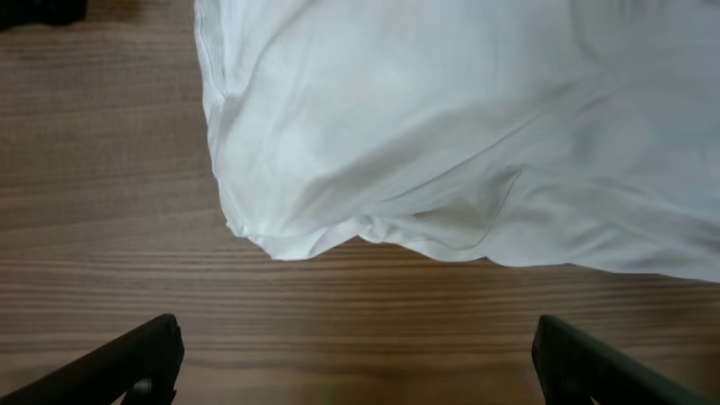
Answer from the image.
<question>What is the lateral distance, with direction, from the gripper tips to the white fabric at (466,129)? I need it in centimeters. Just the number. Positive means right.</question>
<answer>6.1</answer>
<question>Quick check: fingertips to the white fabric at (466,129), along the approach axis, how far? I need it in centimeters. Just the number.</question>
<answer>13.6</answer>
